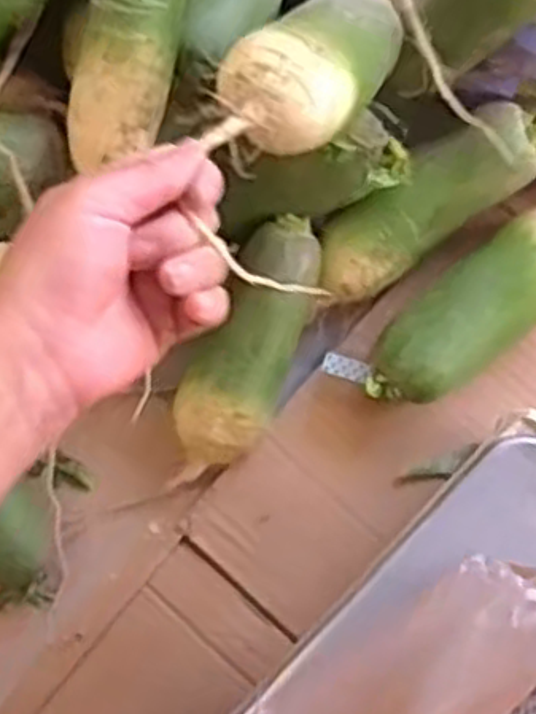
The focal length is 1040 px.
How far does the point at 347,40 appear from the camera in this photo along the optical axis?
497 millimetres

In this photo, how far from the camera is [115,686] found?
605 millimetres

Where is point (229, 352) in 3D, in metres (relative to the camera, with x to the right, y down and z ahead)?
(-0.021, -0.003, 0.579)

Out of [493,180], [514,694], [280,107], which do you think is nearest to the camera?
[514,694]

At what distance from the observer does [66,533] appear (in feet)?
2.007

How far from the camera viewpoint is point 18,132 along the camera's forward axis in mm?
519

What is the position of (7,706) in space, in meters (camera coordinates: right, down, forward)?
(-0.151, 0.201, 0.604)

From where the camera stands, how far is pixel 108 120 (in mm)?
495

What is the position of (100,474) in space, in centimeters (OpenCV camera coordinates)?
(-9.9, 6.9, 61.7)

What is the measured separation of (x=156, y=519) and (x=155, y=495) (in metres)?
0.014

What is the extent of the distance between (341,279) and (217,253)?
0.640 ft

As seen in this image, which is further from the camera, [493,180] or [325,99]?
[493,180]

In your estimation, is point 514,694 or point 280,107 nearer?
point 514,694

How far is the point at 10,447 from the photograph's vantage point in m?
0.379

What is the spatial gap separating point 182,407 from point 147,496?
2.50 inches

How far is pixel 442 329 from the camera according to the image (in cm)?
58.7

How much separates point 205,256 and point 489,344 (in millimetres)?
235

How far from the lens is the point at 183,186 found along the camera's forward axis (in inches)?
16.00

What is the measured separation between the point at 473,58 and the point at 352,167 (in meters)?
0.101

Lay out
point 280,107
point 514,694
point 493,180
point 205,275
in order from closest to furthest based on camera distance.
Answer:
point 514,694 → point 205,275 → point 280,107 → point 493,180

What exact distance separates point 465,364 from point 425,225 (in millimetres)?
84

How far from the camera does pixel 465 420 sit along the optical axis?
627mm

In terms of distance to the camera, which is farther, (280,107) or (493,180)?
(493,180)
